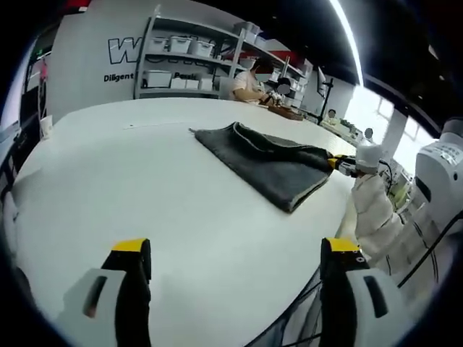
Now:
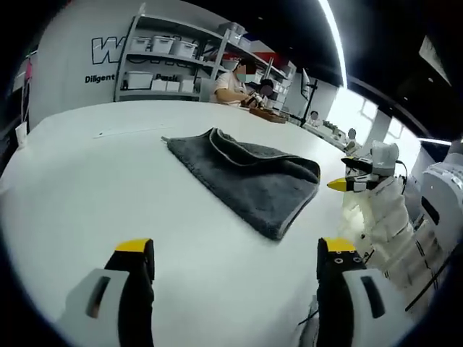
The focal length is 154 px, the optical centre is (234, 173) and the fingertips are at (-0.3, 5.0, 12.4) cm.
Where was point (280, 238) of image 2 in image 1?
[292, 210]
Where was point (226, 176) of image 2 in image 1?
[248, 161]
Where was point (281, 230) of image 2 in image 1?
[293, 203]
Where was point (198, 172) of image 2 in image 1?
[223, 157]
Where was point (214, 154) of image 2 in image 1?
[237, 144]
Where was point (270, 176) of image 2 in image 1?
[287, 163]
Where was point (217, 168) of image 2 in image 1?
[240, 155]
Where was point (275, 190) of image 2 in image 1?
[291, 174]
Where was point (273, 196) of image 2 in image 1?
[289, 178]
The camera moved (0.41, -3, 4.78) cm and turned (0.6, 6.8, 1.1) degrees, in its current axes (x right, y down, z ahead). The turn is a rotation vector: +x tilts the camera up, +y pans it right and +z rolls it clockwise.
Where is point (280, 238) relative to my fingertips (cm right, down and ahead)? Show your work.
In image 1: (292, 210)
Lens distortion: small
Without the rotation = (292, 210) rotated by (-0.6, -6.8, -1.1) degrees = (273, 209)
Disparity in y = 209 - 238 = -29 px
Pixels from centre = 209 - 173 = 36 px
Depth = (focal length * move down - pixels from centre * move ahead) / disparity = (154 * (-3) - 36 * 4.78) / (-29) = (-462 - 172.08) / (-29) = -634.08 / (-29) = 21.9 cm
Right of the camera ≈ 7.2 cm
Down from the camera ≈ 10.3 cm
Offset = (right, down, depth) - fingertips = (7.2, 10.3, 21.9) - (-0.3, 5.0, 12.4) = (7.5, 5.3, 9.5) cm
Between the fingers? no
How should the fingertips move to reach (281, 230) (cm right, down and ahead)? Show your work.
In image 1: (293, 203)
Lens distortion: too large to triangulate
Depth by eye ≈ 21.1 cm
Right of the camera ≈ 7.1 cm
Down from the camera ≈ 8.7 cm
Offset = (right, down, depth) - fingertips = (7.1, 8.7, 21.1) - (-0.3, 5.0, 12.4) = (7.4, 3.7, 8.7) cm
Between the fingers? no
